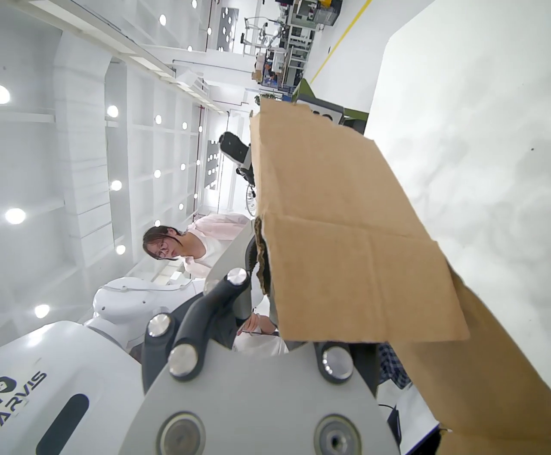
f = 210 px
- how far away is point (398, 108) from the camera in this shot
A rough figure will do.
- approximately 41 cm
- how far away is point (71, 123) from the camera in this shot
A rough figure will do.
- approximately 326 cm
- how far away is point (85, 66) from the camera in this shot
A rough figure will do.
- approximately 332 cm
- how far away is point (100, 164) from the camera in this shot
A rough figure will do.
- approximately 387 cm
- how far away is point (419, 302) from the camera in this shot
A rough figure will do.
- approximately 7 cm
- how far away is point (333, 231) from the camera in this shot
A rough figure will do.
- approximately 8 cm
